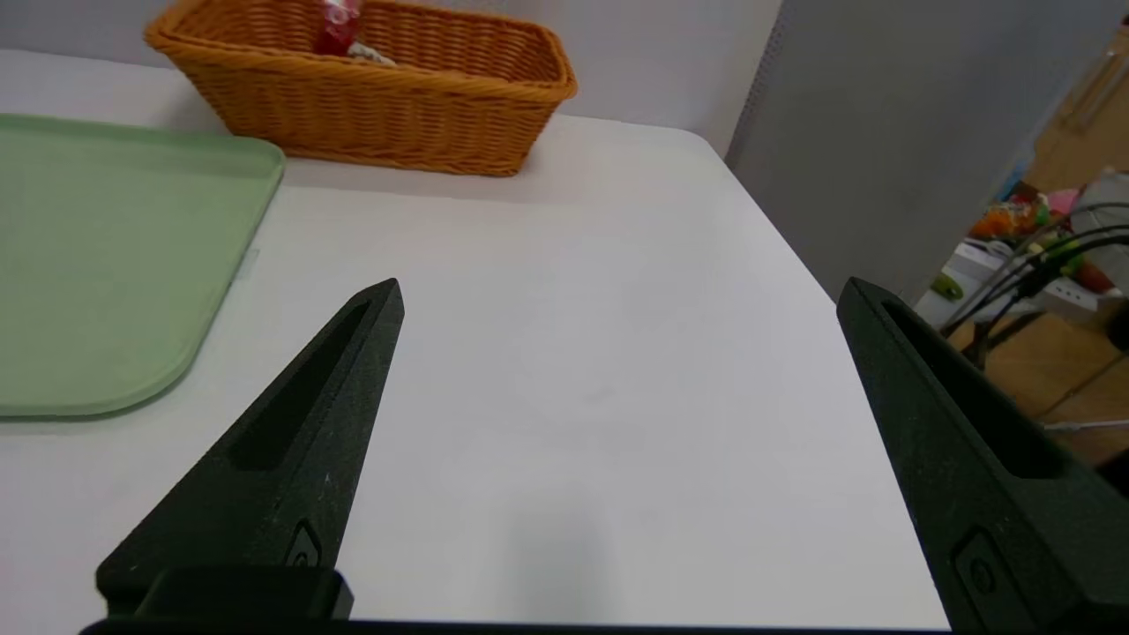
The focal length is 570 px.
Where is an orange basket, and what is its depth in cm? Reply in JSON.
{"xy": [444, 113], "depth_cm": 41.9}
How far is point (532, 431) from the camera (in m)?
0.28
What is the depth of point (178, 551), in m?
0.06
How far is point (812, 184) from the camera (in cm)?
83.6
